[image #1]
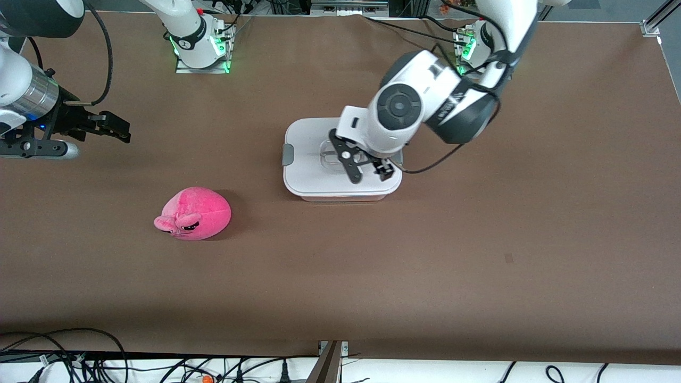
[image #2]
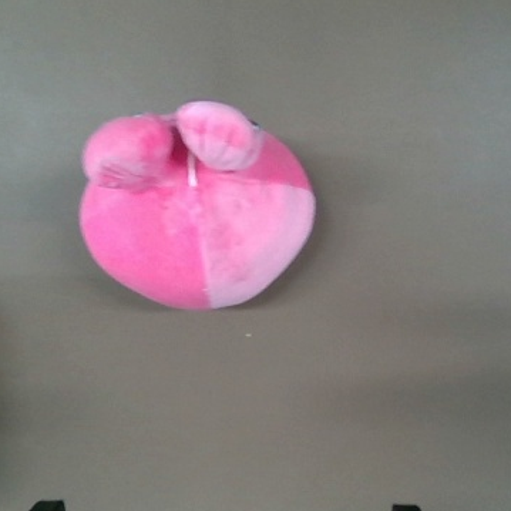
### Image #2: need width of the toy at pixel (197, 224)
Maybe 190 mm.

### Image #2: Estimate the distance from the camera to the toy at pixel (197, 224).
About 391 mm from the camera.

